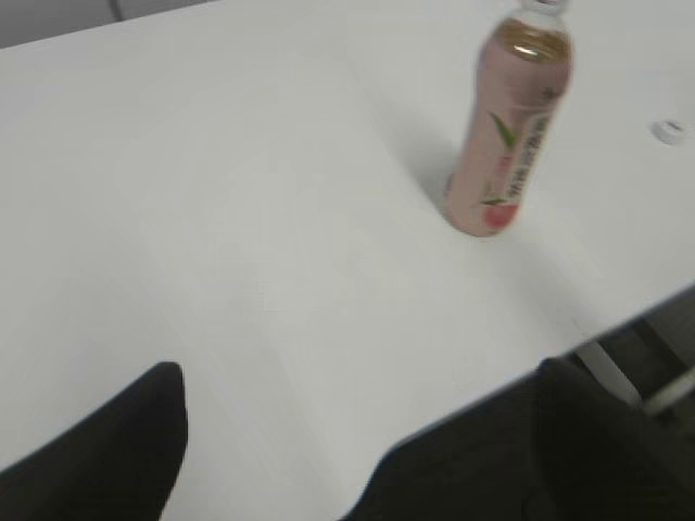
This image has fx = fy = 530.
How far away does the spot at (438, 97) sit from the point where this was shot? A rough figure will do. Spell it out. Forty-seven centimetres
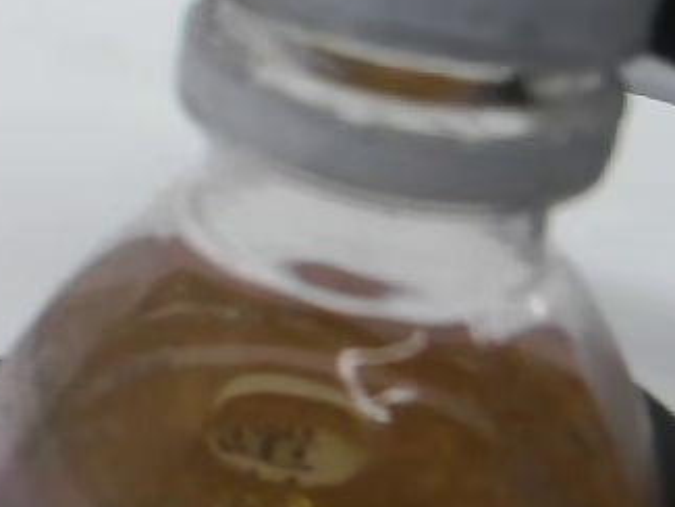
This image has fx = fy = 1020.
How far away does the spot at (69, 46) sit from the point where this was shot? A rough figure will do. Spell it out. Forty-nine centimetres
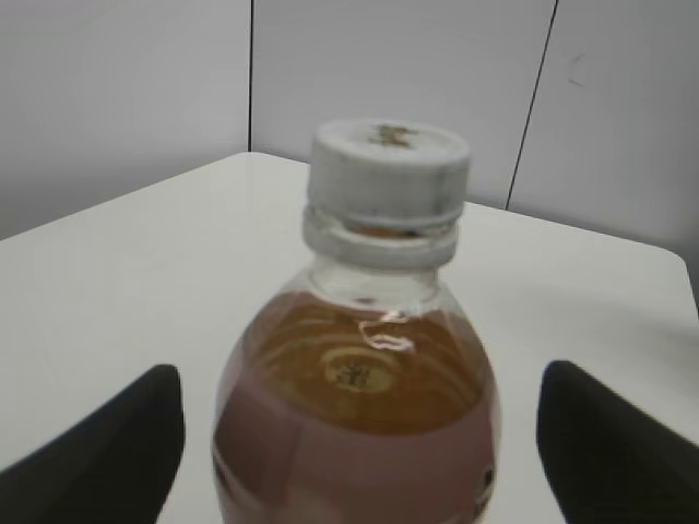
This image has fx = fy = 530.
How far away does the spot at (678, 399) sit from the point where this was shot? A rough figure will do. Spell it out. Thirty-four centimetres
